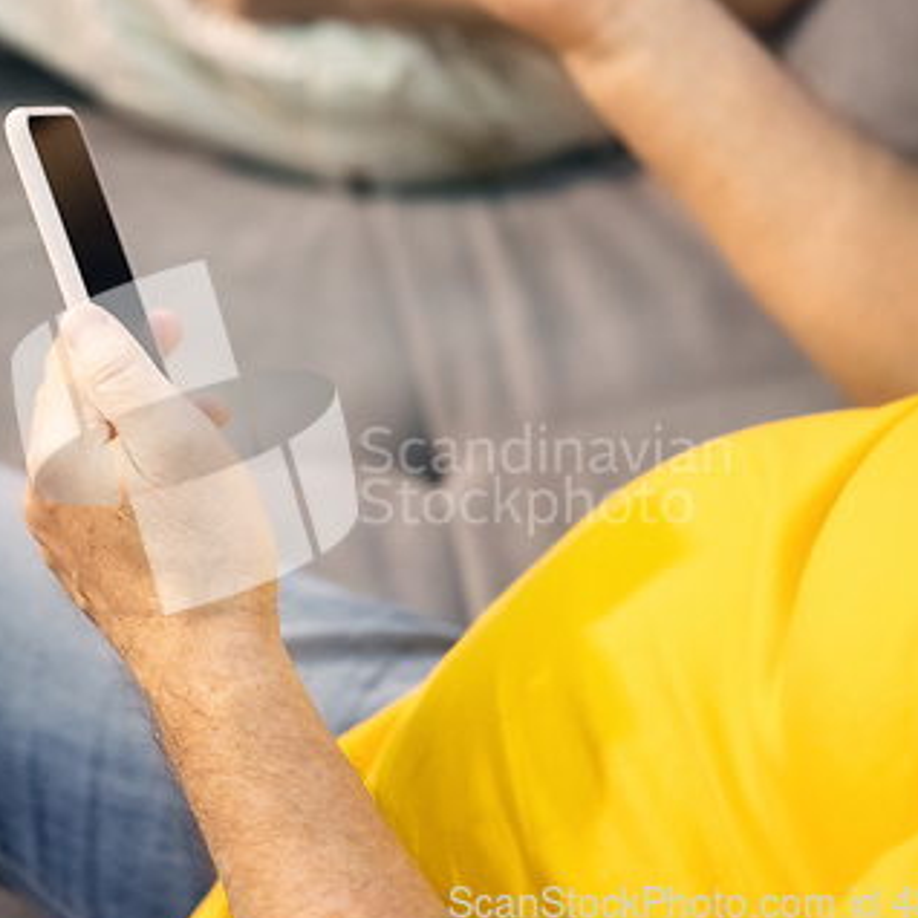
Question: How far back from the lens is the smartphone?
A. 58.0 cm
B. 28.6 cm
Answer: A. 58.0 cm

